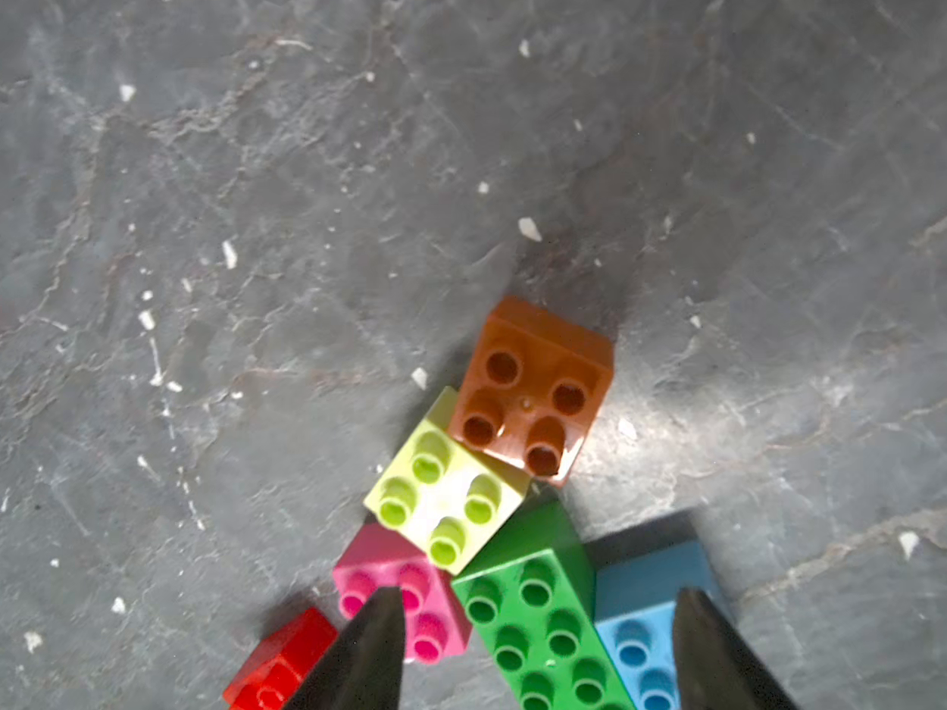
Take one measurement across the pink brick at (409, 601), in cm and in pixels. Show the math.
Actual size ≈ 4.2 cm
Endpoints: (342, 555), (467, 641)
Size in pixels = √((467 − 342)² + (641 − 555)²) = 152 px
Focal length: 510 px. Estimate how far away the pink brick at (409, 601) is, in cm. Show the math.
Depth = focal length × actual size / size in pixels = 510 × 4.2 / 152 = 14.1 cm
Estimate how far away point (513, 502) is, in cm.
12.9
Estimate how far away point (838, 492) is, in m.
0.136
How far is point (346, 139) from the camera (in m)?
0.128
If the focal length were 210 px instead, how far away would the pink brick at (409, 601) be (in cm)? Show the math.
Depth = focal length × actual size / size in pixels = 210 × 4.2 / 152 = 5.8 cm
